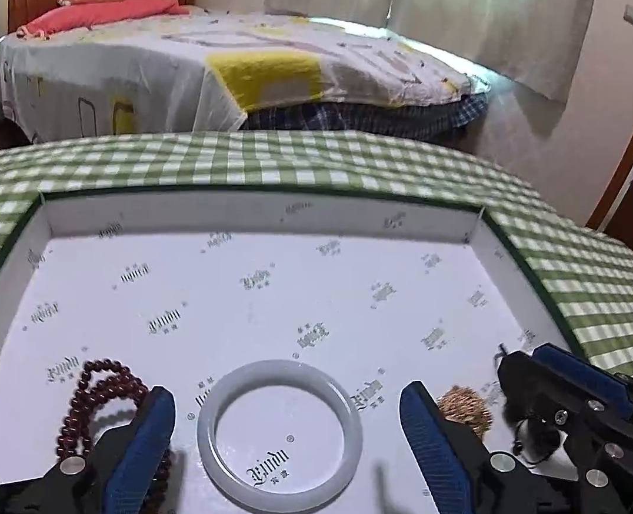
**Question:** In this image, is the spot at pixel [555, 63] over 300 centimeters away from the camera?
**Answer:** no

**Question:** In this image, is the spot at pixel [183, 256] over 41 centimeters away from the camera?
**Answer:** no

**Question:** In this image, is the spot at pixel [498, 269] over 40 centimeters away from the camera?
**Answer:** no

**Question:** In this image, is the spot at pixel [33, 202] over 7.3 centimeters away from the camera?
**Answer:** yes

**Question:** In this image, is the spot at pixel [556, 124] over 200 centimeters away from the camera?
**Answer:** no

